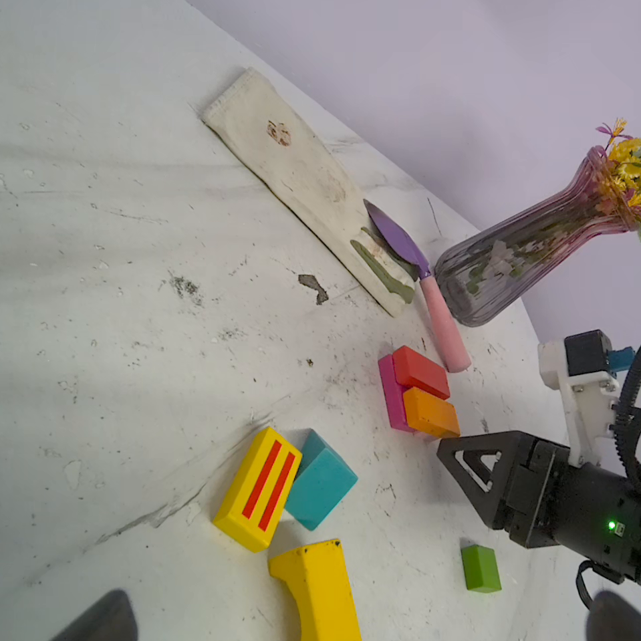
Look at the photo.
1. From the camera's view, can you rule out the striped block @ [250, 513] being to the left of the thick pink handle?
No
2. To push the striped block @ [250, 513] toward the thick pink handle, which side of the striped block @ [250, 513] does my hand go on, right or left, from the camera's view?
Left
3. With x growing to the right, is centre_x minus the green block @ [477, 555]'s x less than zero?
Yes
